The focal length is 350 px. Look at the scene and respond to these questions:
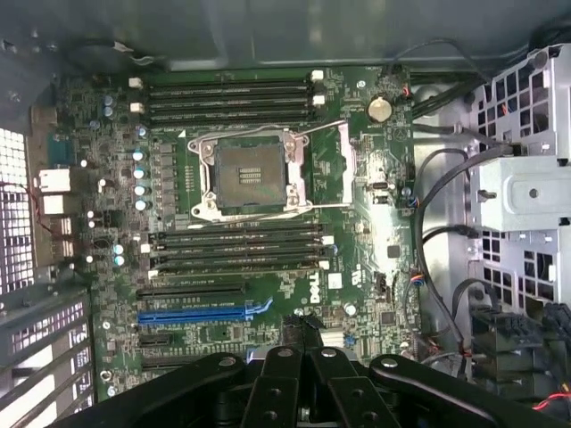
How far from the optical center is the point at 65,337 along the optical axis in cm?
26.2

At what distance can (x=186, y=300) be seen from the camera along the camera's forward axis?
11.76 inches

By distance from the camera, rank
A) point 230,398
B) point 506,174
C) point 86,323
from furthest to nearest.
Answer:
point 86,323 > point 506,174 > point 230,398

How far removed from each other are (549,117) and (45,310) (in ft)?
1.212

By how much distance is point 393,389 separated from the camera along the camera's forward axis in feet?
0.311

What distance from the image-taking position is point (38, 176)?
26.6 cm

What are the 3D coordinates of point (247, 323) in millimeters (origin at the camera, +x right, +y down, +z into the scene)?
(-32, 91, 302)

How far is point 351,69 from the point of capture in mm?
301

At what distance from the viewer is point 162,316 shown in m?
0.293

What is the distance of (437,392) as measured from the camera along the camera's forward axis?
87 mm

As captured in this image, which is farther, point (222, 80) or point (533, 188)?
point (222, 80)

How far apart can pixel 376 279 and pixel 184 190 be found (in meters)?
0.183

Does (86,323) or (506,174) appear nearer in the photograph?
(506,174)

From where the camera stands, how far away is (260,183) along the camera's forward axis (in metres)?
0.298

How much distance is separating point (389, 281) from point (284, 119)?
167 millimetres

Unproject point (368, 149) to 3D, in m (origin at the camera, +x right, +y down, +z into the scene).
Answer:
(0.073, -0.060, 0.304)

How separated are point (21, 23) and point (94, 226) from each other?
146 mm

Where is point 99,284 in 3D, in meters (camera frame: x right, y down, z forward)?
(-0.158, 0.057, 0.297)

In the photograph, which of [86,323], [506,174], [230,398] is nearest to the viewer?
[230,398]

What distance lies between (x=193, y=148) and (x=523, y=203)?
249 mm

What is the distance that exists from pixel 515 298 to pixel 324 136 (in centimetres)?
20.2

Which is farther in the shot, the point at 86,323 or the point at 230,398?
the point at 86,323

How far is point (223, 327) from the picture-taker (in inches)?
11.89
